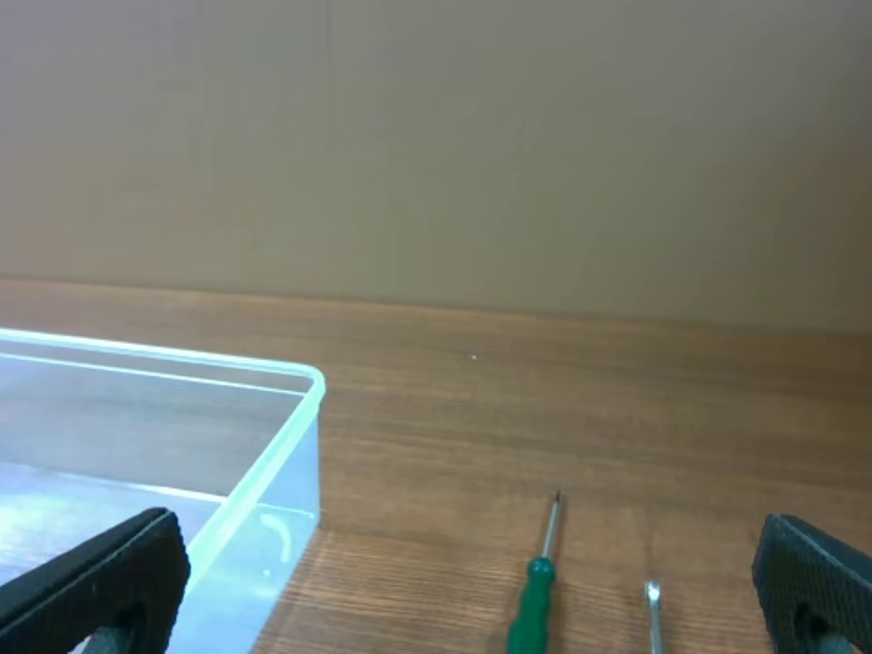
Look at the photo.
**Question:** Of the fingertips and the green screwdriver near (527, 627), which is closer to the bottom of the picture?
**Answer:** The green screwdriver near (527, 627) is nearer the bottom of the picture than the fingertips.

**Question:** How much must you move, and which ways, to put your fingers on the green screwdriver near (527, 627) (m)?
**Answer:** It's 0.026 m to the right, 0.179 m down and 0.125 m forward.

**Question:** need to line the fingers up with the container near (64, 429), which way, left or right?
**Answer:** Left.

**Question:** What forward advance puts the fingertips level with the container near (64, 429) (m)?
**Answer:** I'd say 0.232 m.

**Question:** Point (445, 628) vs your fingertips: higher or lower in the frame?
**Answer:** Point (445, 628) is lower in the frame.

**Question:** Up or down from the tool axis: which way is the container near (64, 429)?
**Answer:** For pointing at the container near (64, 429), the required vertical shift in the end effector's frame is down.

